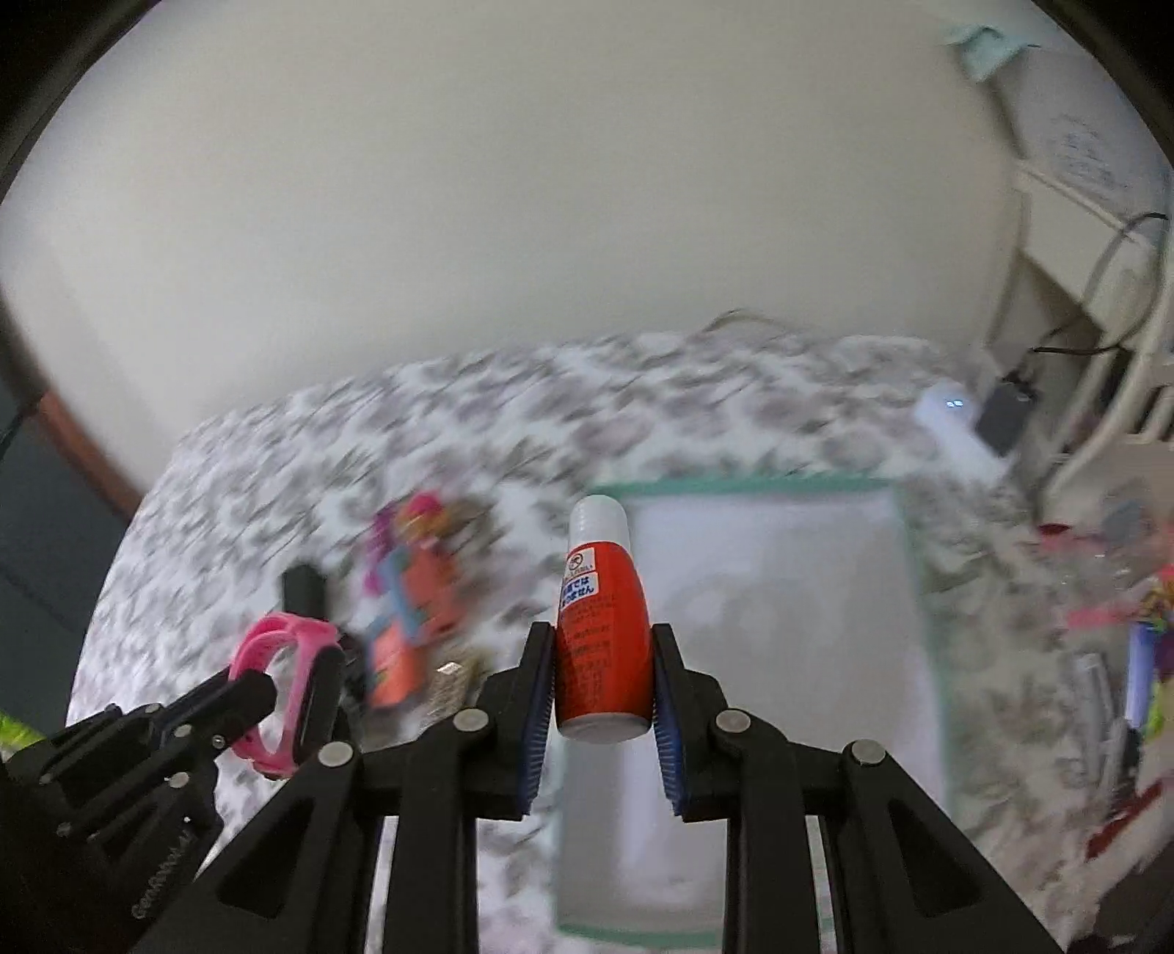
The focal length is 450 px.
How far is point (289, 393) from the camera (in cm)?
56.8
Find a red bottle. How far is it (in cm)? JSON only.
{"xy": [602, 624], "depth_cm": 11.0}
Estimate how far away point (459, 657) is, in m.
0.298
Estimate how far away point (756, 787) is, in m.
0.058
